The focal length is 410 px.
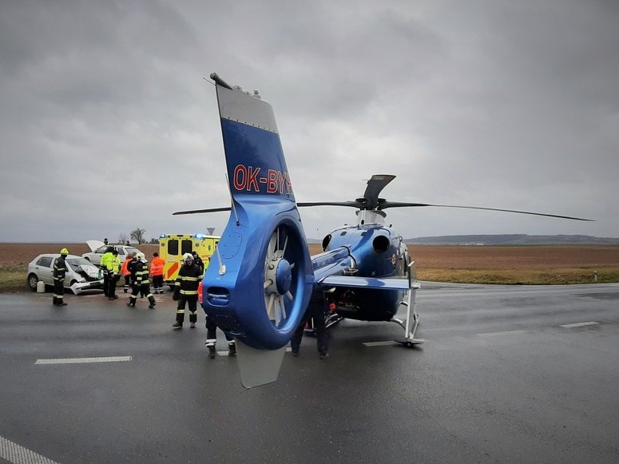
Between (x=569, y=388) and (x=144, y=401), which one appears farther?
(x=569, y=388)

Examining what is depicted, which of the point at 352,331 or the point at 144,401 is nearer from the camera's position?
the point at 144,401

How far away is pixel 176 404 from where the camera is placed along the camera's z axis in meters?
4.90

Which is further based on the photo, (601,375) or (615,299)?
(615,299)

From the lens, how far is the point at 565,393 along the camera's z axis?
611cm

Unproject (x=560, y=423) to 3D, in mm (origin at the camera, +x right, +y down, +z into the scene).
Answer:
(2940, 2267, 4992)

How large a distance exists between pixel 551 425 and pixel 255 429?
136 inches

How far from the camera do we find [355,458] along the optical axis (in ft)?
12.7

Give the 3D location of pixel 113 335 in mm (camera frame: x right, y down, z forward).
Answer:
(-4101, 2166, 8238)

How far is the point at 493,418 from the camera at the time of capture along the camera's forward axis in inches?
199

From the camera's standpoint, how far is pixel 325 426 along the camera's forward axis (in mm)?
4513

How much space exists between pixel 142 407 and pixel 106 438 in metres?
0.79

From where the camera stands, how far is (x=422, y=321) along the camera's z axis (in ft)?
36.6

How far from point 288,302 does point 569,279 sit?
2699 cm

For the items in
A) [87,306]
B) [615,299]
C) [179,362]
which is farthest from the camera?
[615,299]

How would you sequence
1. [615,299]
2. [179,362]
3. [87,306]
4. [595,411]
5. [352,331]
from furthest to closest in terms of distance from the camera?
[615,299] > [87,306] > [352,331] > [179,362] > [595,411]

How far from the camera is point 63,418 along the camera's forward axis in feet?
14.3

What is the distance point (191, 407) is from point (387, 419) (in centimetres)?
234

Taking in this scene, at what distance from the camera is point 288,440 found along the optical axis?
4.14 m

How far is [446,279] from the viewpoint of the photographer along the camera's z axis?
25.8 metres

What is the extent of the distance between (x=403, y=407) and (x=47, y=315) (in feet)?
30.6

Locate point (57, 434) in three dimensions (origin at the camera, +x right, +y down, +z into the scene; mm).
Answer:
(-2581, 2072, 3976)

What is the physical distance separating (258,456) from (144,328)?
6206 mm
